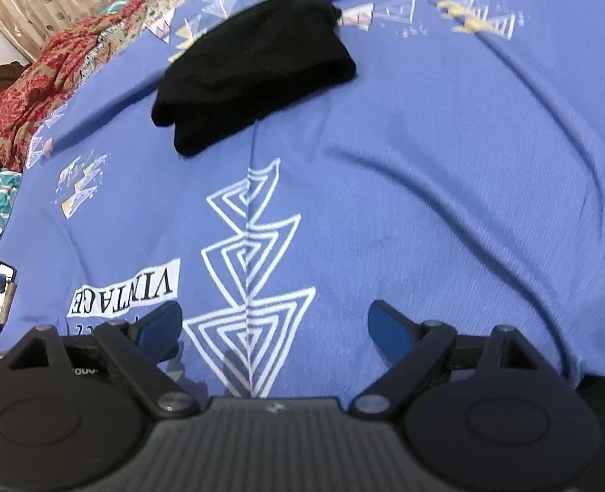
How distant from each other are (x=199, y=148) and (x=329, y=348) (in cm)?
25.8

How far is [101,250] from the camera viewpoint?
31.2 cm

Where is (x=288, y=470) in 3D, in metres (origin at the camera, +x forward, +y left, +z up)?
(0.043, 0.001, -0.035)

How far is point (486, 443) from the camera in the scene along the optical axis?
0.146 feet

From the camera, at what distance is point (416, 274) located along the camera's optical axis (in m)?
0.17

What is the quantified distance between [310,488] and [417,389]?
0.04m

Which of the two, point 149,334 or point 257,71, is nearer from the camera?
point 149,334

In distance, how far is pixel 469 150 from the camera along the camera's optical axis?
186 mm

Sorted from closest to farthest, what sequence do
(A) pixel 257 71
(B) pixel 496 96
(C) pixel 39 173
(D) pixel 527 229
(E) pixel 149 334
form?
1. (E) pixel 149 334
2. (D) pixel 527 229
3. (B) pixel 496 96
4. (A) pixel 257 71
5. (C) pixel 39 173

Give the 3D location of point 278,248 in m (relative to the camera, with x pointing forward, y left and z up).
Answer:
(0.215, 0.015, -0.001)

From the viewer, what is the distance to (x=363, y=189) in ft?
0.67

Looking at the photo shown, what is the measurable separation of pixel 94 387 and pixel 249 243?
0.576 feet

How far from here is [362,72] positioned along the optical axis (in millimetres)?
278

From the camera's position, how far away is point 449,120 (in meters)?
0.20

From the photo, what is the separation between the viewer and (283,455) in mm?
46

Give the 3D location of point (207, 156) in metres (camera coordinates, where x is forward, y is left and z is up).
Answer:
(0.324, 0.097, 0.092)

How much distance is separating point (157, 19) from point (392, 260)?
0.68 meters

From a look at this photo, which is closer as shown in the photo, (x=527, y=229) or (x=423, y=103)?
(x=527, y=229)

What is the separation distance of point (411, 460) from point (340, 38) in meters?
0.41

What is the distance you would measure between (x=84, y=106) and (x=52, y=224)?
0.36 m

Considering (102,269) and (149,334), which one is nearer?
(149,334)

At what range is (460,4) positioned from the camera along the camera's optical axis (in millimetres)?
283

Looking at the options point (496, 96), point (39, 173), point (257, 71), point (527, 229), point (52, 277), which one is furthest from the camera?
point (39, 173)
